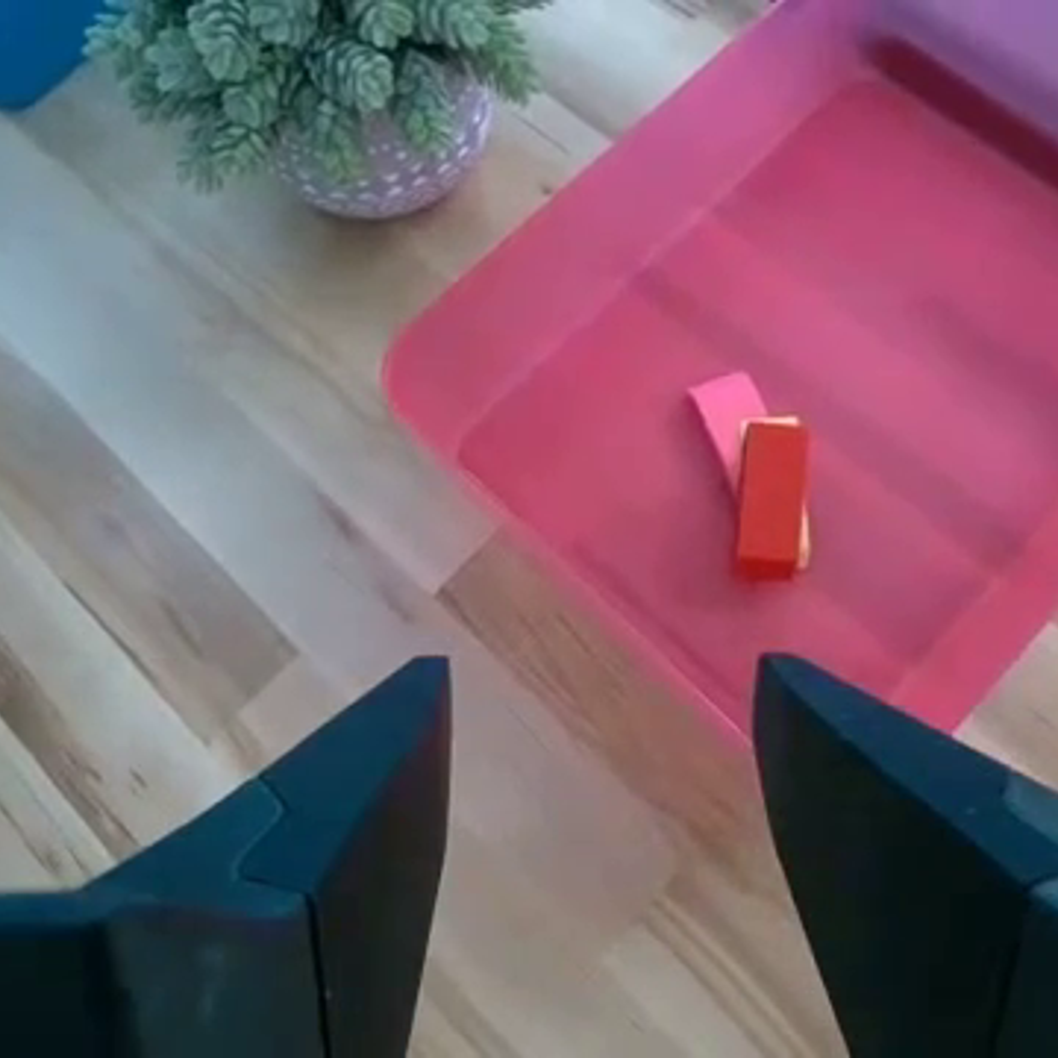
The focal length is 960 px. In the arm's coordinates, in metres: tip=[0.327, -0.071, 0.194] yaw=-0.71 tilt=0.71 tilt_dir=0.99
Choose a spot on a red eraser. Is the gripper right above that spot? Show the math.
Red eraser: at (753, 483)
Where the gripper would land: (631, 810)
Offset right in the image ≈ 0.043 m
Offset up in the image ≈ 0.099 m
Image right, in the arm's axes = (cos(yaw), sin(yaw)) = (cos(-0.71), sin(-0.71)) = (0.758, -0.652)
Image up, in the arm's axes = (-sin(yaw), cos(yaw)) = (0.652, 0.758)
Move = offset right * image right + offset up * image up = 0.043 * (0.758, -0.652) + 0.099 * (0.652, 0.758) = (0.097, 0.047) m
New position = tip + move = (0.327, -0.071) + (0.097, 0.047) = (0.424, -0.024) m
Distance to move = sqrt(0.097^2 + 0.047^2) = 0.108 m
Lined up (within 0.02 m)? 0.108 >= 0.02, so no
